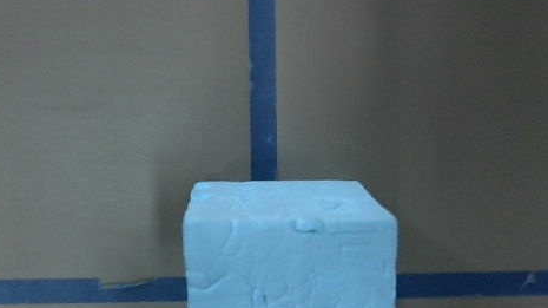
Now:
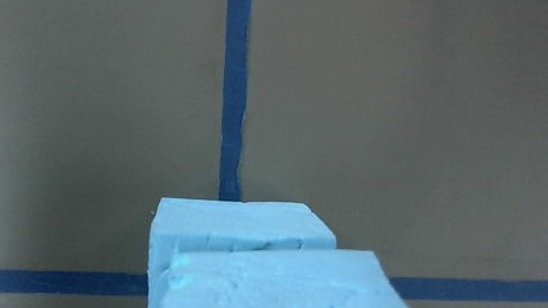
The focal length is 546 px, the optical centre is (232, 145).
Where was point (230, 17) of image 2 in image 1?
out of view
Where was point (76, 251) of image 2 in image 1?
out of view
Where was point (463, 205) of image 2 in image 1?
out of view
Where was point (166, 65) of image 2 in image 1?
out of view
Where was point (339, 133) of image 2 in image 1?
out of view
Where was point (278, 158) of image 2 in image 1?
out of view
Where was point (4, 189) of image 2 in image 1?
out of view
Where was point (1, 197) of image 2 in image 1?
out of view
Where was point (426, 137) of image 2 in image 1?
out of view
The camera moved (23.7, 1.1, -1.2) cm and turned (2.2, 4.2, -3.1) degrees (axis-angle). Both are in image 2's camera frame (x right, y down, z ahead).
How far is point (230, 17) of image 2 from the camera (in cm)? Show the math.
Same point in image 1: out of view, so can't triangulate
Depth by eye ≈ 22.6 cm
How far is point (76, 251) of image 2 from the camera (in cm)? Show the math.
Same point in image 1: out of view, so can't triangulate
Depth by eye ≈ 23.1 cm
